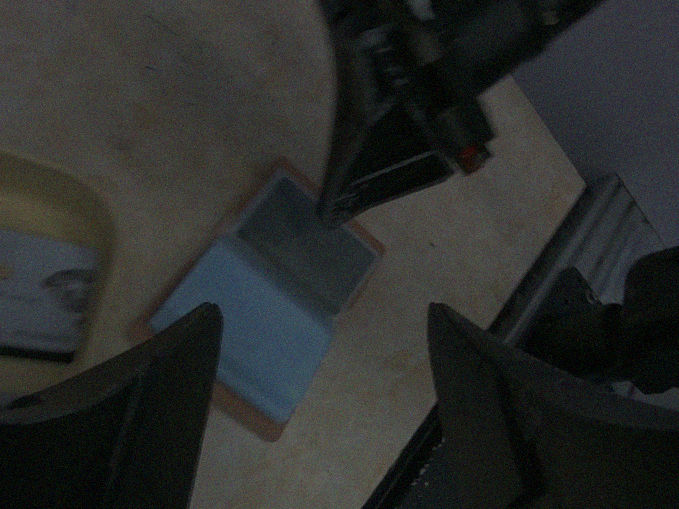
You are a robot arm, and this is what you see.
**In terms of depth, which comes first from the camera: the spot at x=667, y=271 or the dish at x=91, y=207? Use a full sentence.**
Of the spot at x=667, y=271 and the dish at x=91, y=207, nearest the camera position is the dish at x=91, y=207.

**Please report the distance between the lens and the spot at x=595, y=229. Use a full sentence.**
Relative to the camera, the spot at x=595, y=229 sits at a depth of 0.541 m.

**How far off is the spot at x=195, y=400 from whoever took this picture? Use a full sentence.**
The range from the camera to the spot at x=195, y=400 is 0.123 m.

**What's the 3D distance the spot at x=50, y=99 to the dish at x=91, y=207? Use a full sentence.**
The actual distance between the spot at x=50, y=99 and the dish at x=91, y=207 is close to 0.080 m.

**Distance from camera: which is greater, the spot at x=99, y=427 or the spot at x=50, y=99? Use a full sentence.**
Between the spot at x=99, y=427 and the spot at x=50, y=99, the greater distance from the camera belongs to the spot at x=50, y=99.

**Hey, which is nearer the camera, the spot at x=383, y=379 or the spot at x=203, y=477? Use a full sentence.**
The nearer to the camera, of the spot at x=383, y=379 and the spot at x=203, y=477, is the spot at x=203, y=477.

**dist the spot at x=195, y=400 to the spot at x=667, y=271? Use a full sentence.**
Taking depth into account, the spot at x=195, y=400 and the spot at x=667, y=271 are 0.336 m apart.

